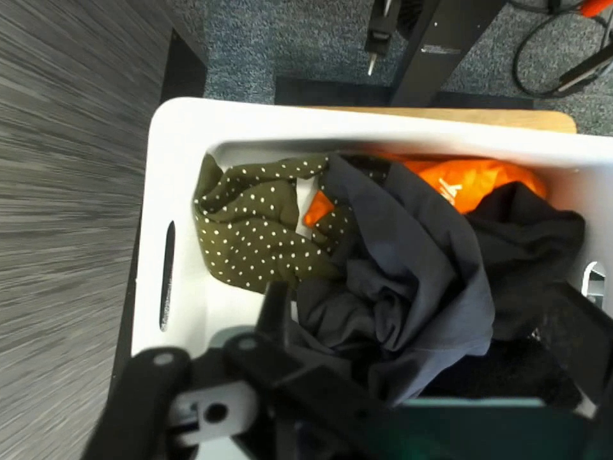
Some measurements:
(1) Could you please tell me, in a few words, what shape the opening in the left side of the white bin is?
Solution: A long, narrow slot
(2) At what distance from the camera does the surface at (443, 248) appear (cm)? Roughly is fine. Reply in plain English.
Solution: I'd estimate 34cm.
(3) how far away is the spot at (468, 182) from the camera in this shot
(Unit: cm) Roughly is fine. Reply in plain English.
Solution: I'd say 42cm.
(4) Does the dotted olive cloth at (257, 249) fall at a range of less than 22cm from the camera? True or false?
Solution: False
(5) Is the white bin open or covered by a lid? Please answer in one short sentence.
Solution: The white bin is open at the top.
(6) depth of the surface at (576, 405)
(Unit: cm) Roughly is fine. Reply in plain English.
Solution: The surface at (576, 405) sits about 37cm away.
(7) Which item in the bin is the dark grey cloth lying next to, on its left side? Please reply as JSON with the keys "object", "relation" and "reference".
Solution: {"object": "dark grey cloth", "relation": "next to", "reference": "olive cloth with white dots"}
